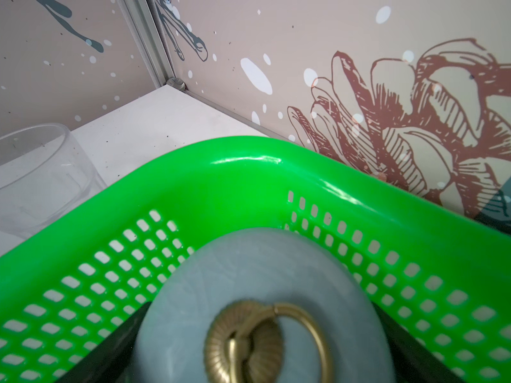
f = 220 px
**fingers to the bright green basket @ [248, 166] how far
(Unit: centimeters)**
6.5 centimeters

